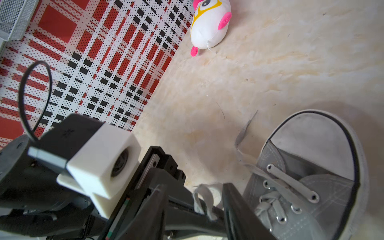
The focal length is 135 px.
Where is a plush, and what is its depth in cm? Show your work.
Location: (209, 24)
Endpoints: (191, 28), (228, 28)
Size in the image = 228 − 191 = 37 px
Real size ≈ 9.4 cm
Depth = focal length × real size / size in the image = 135 × 9.4 / 37 = 34.3 cm
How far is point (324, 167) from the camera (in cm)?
12.2
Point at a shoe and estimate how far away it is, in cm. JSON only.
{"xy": [311, 176], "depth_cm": 12.4}
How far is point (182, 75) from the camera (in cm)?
45.2
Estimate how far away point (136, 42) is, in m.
0.543
